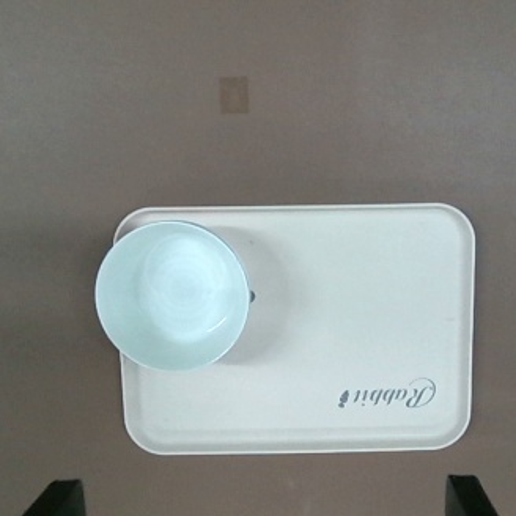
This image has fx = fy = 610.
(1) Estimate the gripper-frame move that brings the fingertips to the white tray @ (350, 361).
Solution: The gripper should go 4.8 cm to the right, 6.2 cm down and 37.4 cm forward.
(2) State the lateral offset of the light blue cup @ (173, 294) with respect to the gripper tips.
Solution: Roughly 10.3 cm to the left.
